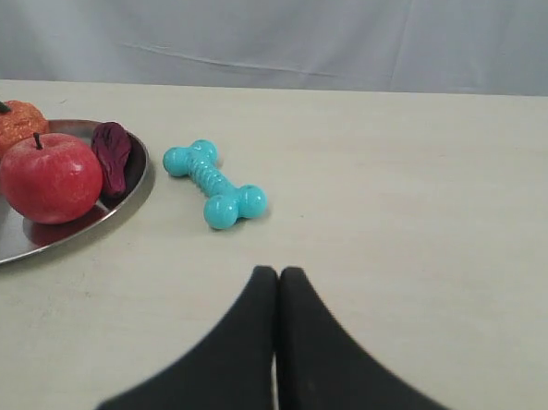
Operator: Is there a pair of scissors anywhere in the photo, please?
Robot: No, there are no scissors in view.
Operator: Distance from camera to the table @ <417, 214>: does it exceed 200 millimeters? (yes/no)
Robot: Yes
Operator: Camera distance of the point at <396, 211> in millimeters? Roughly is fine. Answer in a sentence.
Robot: It's roughly 430 millimeters from the lens.
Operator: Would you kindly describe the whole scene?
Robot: A pale tabletop holds a few items, with a grey sheet hanging behind it. On the left, a metal dish carries produce-like objects, and a turquoise item lies nearby. Dark gripper fingers reach in from the bottom of the view.
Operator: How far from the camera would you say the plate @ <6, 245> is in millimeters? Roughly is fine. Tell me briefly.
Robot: 393 millimeters from the camera.
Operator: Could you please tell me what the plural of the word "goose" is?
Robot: The plural of "goose" is "geese".
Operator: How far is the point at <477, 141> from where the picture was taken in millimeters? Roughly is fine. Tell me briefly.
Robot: 531 millimeters.
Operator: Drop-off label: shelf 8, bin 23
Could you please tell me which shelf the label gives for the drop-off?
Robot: Shelf 8
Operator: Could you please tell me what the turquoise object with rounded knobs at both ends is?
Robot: A toy bone
